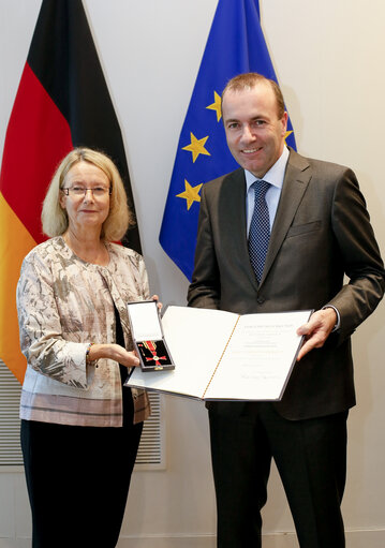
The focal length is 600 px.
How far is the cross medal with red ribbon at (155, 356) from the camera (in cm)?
182.8
